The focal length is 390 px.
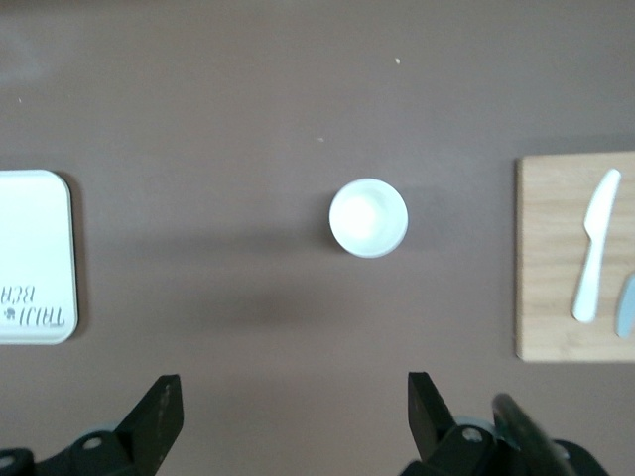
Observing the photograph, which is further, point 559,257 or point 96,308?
point 96,308

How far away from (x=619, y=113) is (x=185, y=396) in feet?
2.037

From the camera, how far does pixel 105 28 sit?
0.464 meters

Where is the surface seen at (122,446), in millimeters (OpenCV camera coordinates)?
(-56, 58, 107)

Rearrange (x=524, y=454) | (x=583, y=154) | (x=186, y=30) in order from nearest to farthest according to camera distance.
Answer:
(x=524, y=454) → (x=583, y=154) → (x=186, y=30)

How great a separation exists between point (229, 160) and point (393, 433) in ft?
1.293

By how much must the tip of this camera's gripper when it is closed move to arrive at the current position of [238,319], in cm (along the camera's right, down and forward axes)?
(-9.1, 4.1, 31.6)

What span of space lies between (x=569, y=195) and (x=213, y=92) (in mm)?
429

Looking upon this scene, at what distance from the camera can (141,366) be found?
494mm

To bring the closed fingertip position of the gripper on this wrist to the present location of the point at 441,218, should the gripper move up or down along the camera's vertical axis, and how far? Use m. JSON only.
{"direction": "up", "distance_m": 0.084}

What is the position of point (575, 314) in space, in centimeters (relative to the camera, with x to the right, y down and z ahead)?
(29.3, 8.6, 43.6)

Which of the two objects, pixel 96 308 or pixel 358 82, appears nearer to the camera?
pixel 358 82

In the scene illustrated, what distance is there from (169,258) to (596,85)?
0.542 metres

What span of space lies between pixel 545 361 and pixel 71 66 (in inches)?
26.76

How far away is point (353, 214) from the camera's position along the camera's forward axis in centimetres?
43.0

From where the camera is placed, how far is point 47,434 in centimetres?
51.1

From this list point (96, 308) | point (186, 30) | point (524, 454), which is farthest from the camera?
point (96, 308)

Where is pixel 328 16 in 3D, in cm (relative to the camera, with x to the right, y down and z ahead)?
(1.0, -26.1, 44.5)

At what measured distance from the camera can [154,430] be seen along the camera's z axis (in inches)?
4.86

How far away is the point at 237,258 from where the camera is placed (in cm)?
47.4

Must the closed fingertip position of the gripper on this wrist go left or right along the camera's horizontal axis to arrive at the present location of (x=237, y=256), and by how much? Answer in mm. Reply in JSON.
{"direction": "left", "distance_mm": 91}

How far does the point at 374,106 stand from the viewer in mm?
449

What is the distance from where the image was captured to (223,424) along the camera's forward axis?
491 mm

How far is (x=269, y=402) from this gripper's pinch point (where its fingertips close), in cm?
35.7

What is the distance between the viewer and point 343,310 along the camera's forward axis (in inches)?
18.48

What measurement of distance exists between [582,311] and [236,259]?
409 millimetres

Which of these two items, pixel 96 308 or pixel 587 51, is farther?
pixel 96 308
